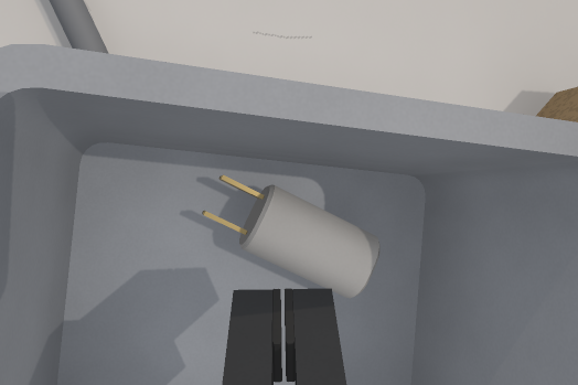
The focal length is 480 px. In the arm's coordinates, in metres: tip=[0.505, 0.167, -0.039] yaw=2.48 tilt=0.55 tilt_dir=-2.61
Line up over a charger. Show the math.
Charger: pixel (306, 239)
Spot straight below the gripper: (252, 276)
Gap right in the picture ~ 0.014 m
Gap up in the picture ~ 0.015 m
Picture right, in the arm's axes = (cos(yaw), sin(yaw)) = (cos(2.48), sin(2.48)) = (-0.789, 0.614)
Picture up, in the arm's axes = (-sin(yaw), cos(yaw)) = (-0.614, -0.789)
Move = gap right * picture right + gap up * picture up = 0.014 * (-0.789, 0.614) + 0.015 * (-0.614, -0.789) = (-0.020, -0.003) m
Target = tip + move = (0.505, 0.167) + (-0.020, -0.003) = (0.485, 0.164) m
Distance to move = sqrt((-0.020)**2 + (-0.003)**2) = 0.02022 m
Lined up already (within 0.02 m)? 0.02022 >= 0.02, so no
